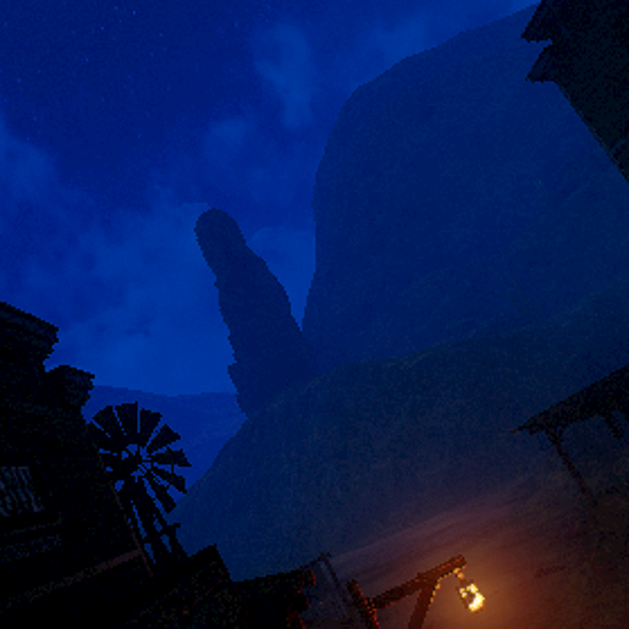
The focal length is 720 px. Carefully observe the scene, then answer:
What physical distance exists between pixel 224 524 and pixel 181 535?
8389 millimetres

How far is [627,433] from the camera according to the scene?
35.5m

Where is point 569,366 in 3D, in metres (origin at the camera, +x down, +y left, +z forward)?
(3.77, -17.04, 55.30)

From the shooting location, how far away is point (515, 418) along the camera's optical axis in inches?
2051

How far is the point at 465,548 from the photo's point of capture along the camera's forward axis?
100.0ft

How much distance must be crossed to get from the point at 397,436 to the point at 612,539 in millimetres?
34096

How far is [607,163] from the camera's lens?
84483 mm

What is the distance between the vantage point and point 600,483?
31.5 metres

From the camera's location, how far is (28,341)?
10.3 metres

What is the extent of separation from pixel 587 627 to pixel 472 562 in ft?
38.3

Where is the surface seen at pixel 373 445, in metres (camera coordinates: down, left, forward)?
(10.00, -3.92, 56.47)

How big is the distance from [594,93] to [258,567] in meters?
50.3

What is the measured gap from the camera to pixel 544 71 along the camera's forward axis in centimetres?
2133

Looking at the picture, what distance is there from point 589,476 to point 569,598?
55.9 ft

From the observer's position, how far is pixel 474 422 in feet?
173

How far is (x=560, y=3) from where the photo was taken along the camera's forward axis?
19.7 metres

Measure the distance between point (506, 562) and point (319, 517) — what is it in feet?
107

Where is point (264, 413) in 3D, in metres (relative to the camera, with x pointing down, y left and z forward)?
(10.76, 5.80, 77.66)
